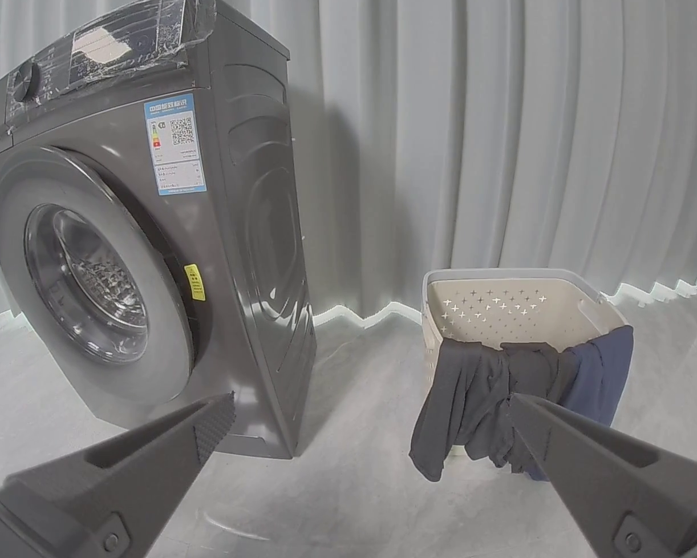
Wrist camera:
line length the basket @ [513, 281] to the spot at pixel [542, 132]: 0.50 meters
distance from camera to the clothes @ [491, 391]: 0.41 meters
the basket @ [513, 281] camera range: 0.62 meters
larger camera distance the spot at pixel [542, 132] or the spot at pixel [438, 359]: the spot at pixel [542, 132]
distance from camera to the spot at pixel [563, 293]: 0.60 meters
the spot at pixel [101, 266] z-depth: 0.46 meters
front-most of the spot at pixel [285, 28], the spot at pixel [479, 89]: the spot at pixel [285, 28]
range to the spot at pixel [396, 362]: 0.87 meters
